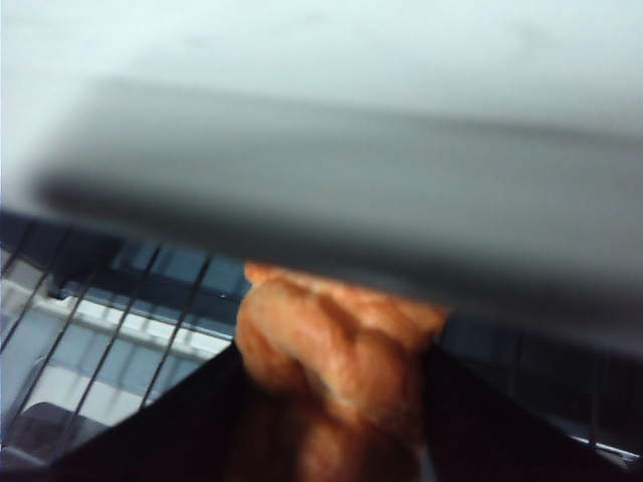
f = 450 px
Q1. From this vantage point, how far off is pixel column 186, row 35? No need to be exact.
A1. 9 cm

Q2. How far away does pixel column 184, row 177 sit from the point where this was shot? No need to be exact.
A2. 11 cm

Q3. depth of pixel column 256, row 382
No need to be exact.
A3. 9 cm

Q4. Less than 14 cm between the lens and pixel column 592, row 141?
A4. yes

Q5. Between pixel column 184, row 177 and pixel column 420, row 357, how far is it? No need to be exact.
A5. 7 cm

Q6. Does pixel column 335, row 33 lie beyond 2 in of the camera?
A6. yes

